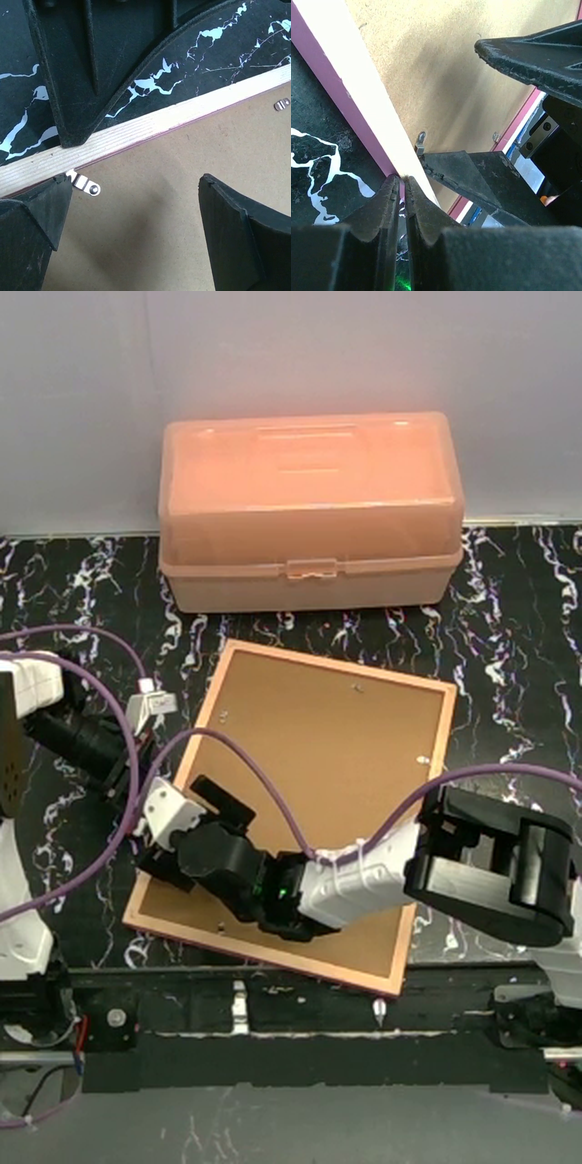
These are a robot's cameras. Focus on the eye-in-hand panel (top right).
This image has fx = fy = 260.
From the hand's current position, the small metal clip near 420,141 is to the right.
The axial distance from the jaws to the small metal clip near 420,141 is 26 mm.
